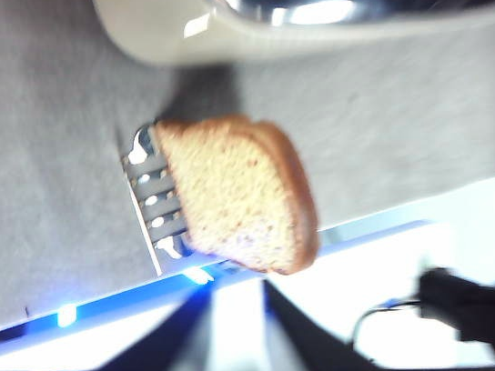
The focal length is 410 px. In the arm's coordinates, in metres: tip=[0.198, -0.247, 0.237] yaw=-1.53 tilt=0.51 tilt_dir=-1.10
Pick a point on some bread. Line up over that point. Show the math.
Bread: at (236, 169)
Where the gripper would land: (107, 205)
Gap right in the image ~ 0.064 m
Gap up in the image ~ 0.031 m
Image right, in the arm's axes = (cos(yaw), sin(yaw)) = (cos(-1.53), sin(-1.53)) = (0.041, -0.999)
Image up, in the arm's axes = (-sin(yaw), cos(yaw)) = (0.999, 0.041)
Move = gap right * image right + gap up * image up = 0.064 * (0.041, -0.999) + 0.031 * (0.999, 0.041) = (0.034, -0.063) m
New position = tip + move = (0.198, -0.247) + (0.034, -0.063) = (0.232, -0.310) m
Length of the move = sqrt(0.034**2 + (-0.063)**2) = 0.072 m
Lined up before moving (within 0.02 m)? 0.072 >= 0.02, so no
